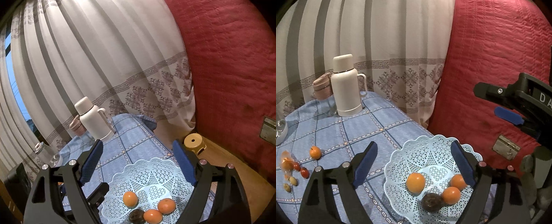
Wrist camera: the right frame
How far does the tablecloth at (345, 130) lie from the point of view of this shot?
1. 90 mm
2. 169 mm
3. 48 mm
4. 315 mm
4
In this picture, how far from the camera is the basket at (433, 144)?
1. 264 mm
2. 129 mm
1
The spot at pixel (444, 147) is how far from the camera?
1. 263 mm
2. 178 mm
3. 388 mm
1
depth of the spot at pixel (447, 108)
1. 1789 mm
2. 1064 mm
2
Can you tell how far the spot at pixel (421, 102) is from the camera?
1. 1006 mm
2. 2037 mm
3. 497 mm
1
